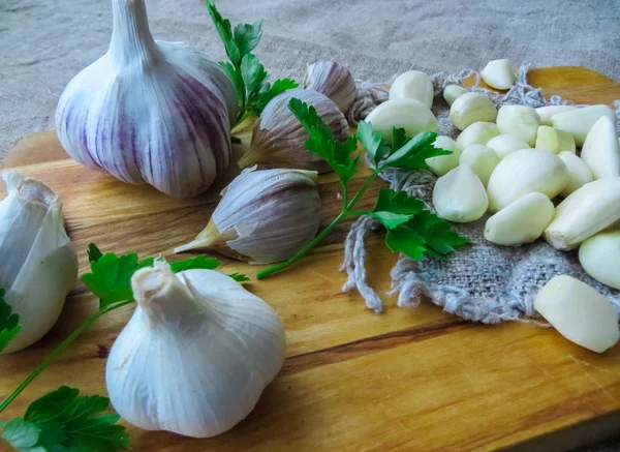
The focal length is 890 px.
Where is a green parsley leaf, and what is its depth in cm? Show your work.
Position in the image: (424, 237)
Edge pixels: (385, 237), (468, 239)
Size in pixels = sqrt((468 - 385)^2 + (239 - 237)^2) = 83 px
True size: about 2.4 cm
Depth = focal length * true size / size in pixels = 890 * 2.4 / 83 = 25.7 cm
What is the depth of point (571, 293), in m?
0.235
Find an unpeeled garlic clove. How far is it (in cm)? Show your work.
Position in the image: (262, 216)
Edge pixels: (175, 251), (317, 191)
Size in pixels = sqrt((317 - 175)^2 + (251 - 191)^2) = 154 px
True size: about 4.4 cm
Depth = focal length * true size / size in pixels = 890 * 4.4 / 154 = 25.4 cm
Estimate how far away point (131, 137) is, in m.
0.256
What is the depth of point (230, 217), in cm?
25.4
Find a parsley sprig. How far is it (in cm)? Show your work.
Position in the image: (389, 204)
Edge pixels: (289, 102), (448, 253)
Size in pixels = sqrt((448 - 289)^2 + (253 - 102)^2) = 219 px
True size: about 6.3 cm
Depth = focal length * true size / size in pixels = 890 * 6.3 / 219 = 25.6 cm
